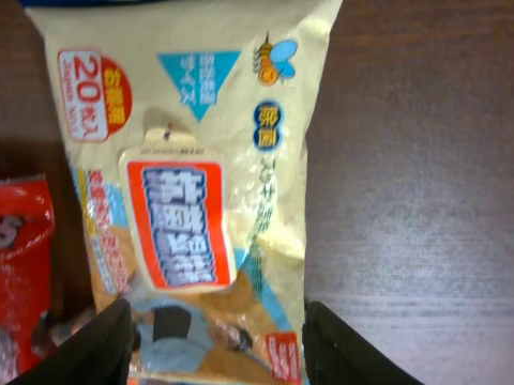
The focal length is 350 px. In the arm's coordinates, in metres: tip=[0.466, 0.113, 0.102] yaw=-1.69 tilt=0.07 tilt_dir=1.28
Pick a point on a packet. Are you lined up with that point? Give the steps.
Packet: pixel (197, 183)
Going straight down, the gripper lands at: (226, 214)
Offset right in the image ≈ -0.013 m
Offset up in the image ≈ 0.015 m
Image right, in the arm's axes = (cos(yaw), sin(yaw)) = (cos(-1.69), sin(-1.69)) = (-0.119, -0.993)
Image up, in the arm's axes = (-sin(yaw), cos(yaw)) = (0.993, -0.119)
Move = offset right × image right + offset up × image up = -0.013 × (-0.119, -0.993) + 0.015 × (0.993, -0.119) = (0.016, 0.011) m
Goal = tip + move = (0.466, 0.113) + (0.016, 0.011) = (0.482, 0.124) m
Length of the move = √(0.016² + 0.011²) = 0.019 m
Lined up (within 0.02 m)? 0.019 < 0.02, so yes
